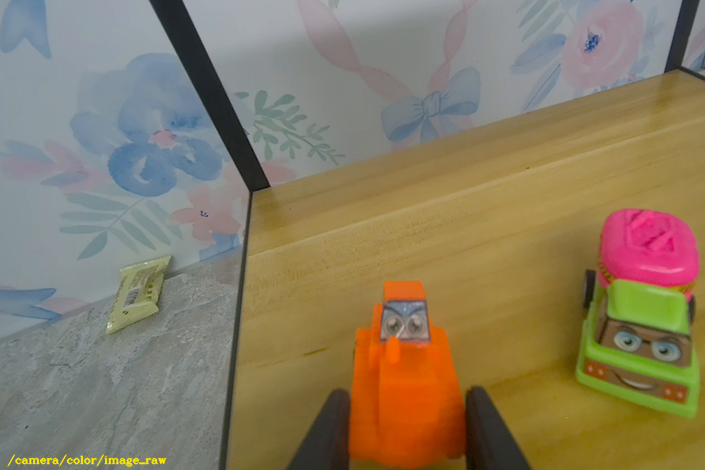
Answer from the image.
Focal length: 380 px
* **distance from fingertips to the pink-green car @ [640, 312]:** 6.7 cm
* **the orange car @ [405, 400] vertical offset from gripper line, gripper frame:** 1.4 cm up
